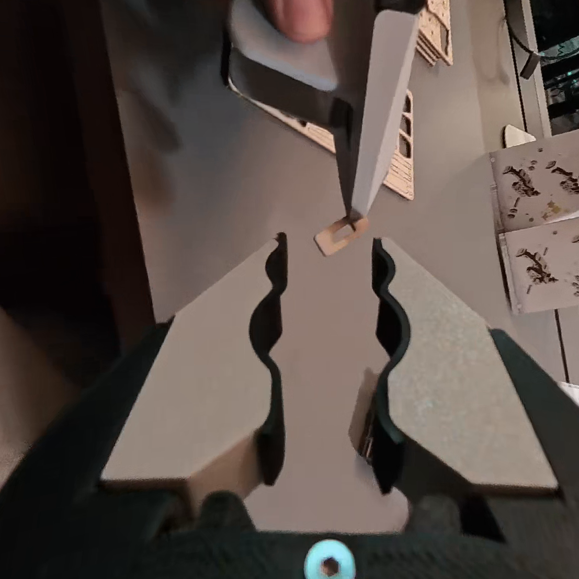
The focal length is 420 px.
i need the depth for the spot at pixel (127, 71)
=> 6.5 inches
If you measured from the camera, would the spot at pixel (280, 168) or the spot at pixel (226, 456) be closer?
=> The spot at pixel (226, 456)
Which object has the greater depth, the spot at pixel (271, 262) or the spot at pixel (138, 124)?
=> The spot at pixel (138, 124)
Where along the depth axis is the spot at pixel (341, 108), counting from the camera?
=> 6.1 inches
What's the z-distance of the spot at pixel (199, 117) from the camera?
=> 7.3 inches
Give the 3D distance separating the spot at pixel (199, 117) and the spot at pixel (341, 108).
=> 2.5 inches
